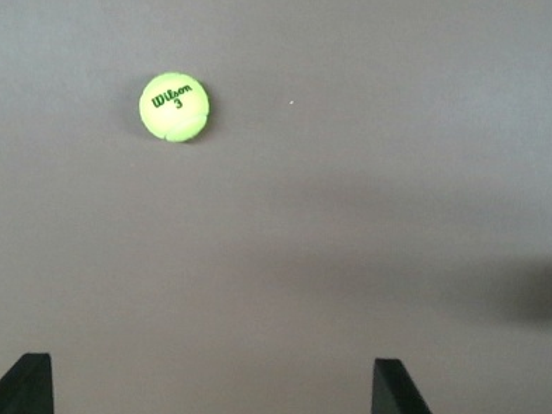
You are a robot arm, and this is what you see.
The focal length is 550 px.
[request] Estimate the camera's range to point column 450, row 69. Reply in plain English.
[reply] The camera is 0.593 metres from point column 450, row 69.
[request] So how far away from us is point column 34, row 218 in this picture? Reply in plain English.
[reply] Depth: 0.580 metres.
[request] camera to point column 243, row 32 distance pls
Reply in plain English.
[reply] That's 0.567 metres.
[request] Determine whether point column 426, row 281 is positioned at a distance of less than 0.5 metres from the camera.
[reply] No
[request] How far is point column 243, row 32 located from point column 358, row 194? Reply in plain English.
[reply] About 0.215 metres.
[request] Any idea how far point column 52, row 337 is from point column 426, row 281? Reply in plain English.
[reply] approx 0.427 metres
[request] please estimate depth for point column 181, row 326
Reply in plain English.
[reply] Looks like 0.616 metres.
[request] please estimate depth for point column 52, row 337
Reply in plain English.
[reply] The depth is 0.605 metres.
